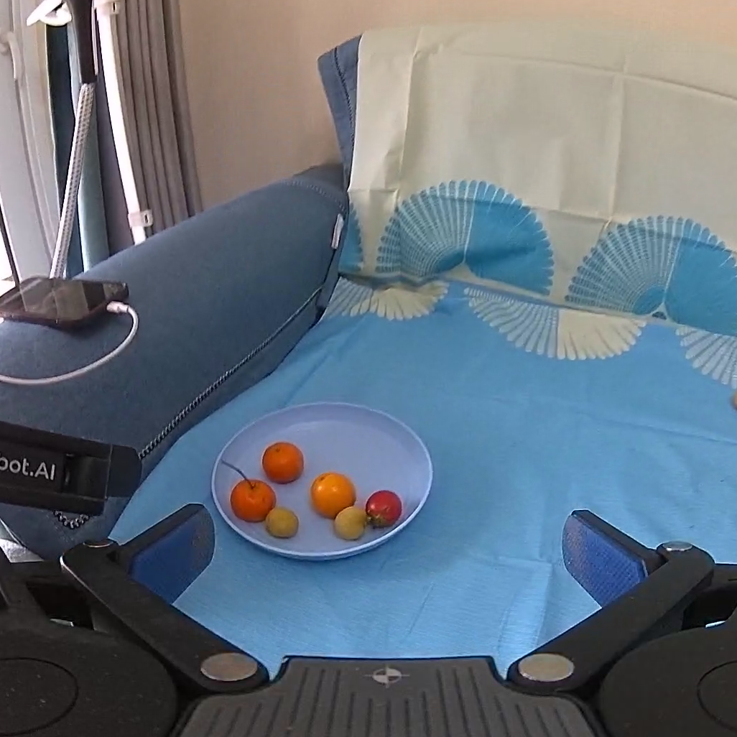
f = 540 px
Input: I want to know how far the phone @ 45,300 is from the camera.
Output: 446 mm
Input: Check whether the width of the plate @ 360,443 is under 400 mm. True or false?
Output: True
Input: How far is the plate @ 360,443 from where the picture was taken?
Output: 528 mm
